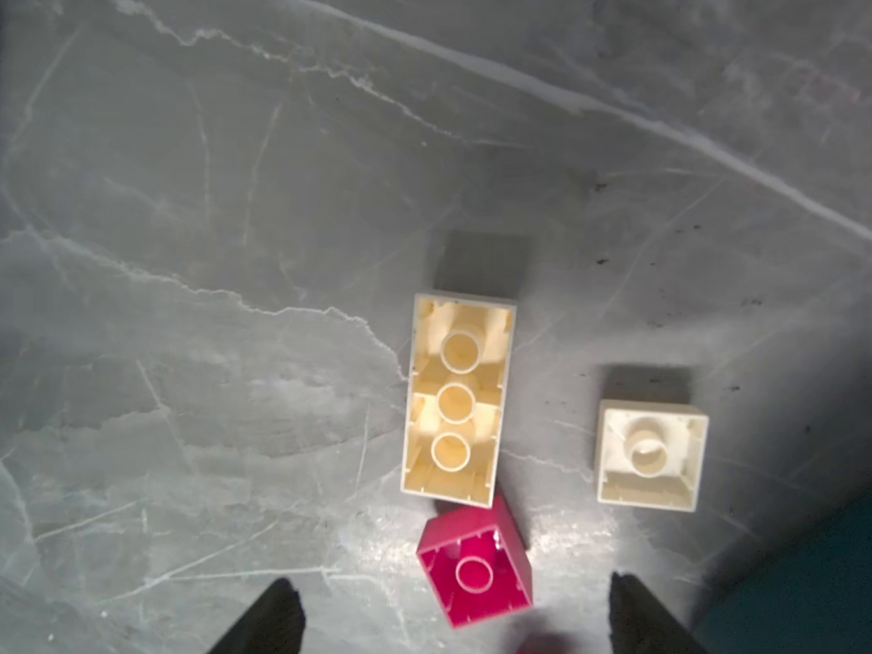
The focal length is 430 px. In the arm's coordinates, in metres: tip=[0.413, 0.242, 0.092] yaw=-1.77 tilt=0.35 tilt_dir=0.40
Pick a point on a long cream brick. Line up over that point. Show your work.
Long cream brick: pixel (459, 398)
Spot straight below the gripper: (474, 483)
Gap right in the image: about -0.005 m
Gap up in the image: about 0.028 m
Image right, in the arm's axes = (cos(yaw), sin(yaw)) = (cos(-1.77), sin(-1.77)) = (-0.198, -0.980)
Image up, in the arm's axes = (-sin(yaw), cos(yaw)) = (0.980, -0.198)
Move = gap right * image right + gap up * image up = -0.005 * (-0.198, -0.980) + 0.028 * (0.980, -0.198) = (0.028, -0.001) m
New position = tip + move = (0.413, 0.242) + (0.028, -0.001) = (0.441, 0.241) m
Length of the move = sqrt(0.028^2 + (-0.001)^2) = 0.028 m
Lined up already (within 0.02 m)? 0.028 >= 0.02, so no
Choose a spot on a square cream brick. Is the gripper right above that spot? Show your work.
Square cream brick: pixel (651, 455)
Spot straight below the gripper: (474, 483)
Gap right in the image: about 0.058 m
Gap up in the image: about 0.009 m
Image right, in the arm's axes = (cos(yaw), sin(yaw)) = (cos(-1.77), sin(-1.77)) = (-0.198, -0.980)
Image up, in the arm's axes = (-sin(yaw), cos(yaw)) = (0.980, -0.198)
Move = gap right * image right + gap up * image up = 0.058 * (-0.198, -0.980) + 0.009 * (0.980, -0.198) = (-0.003, -0.059) m
New position = tip + move = (0.413, 0.242) + (-0.003, -0.059) = (0.410, 0.183) m
Length of the move = sqrt((-0.003)^2 + (-0.059)^2) = 0.059 m
Lined up (within 0.02 m)? 0.059 >= 0.02, so no
